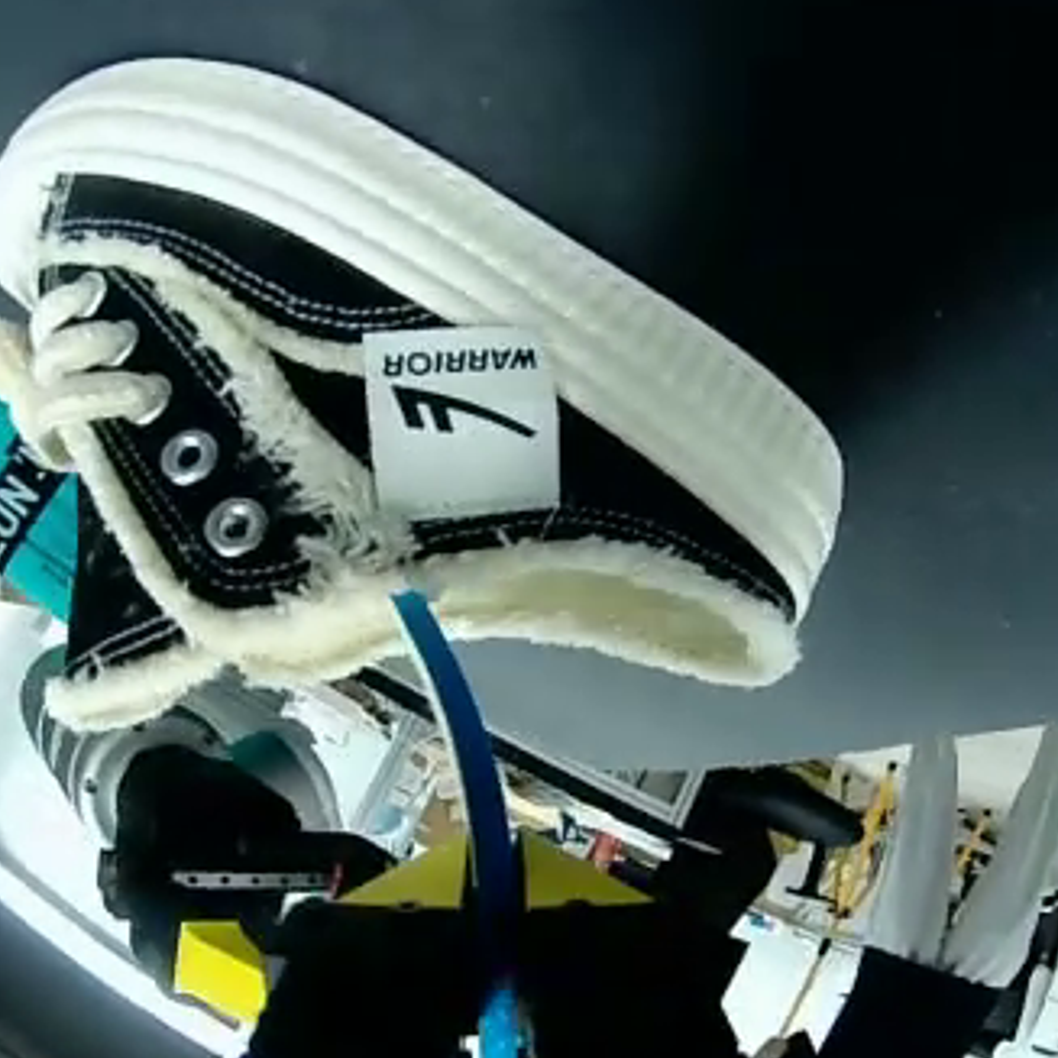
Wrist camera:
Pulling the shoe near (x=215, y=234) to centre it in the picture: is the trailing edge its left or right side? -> Left
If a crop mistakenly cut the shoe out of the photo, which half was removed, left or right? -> Left
